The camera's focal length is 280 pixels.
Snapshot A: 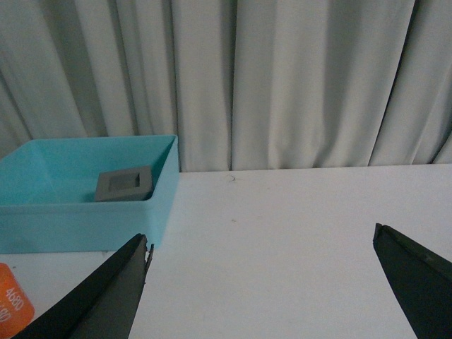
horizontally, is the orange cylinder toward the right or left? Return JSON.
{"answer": "left"}
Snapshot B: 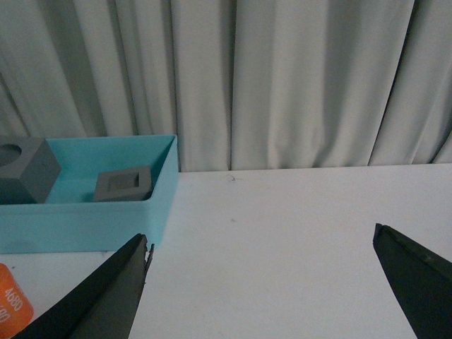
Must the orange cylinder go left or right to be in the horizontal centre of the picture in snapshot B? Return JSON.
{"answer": "right"}
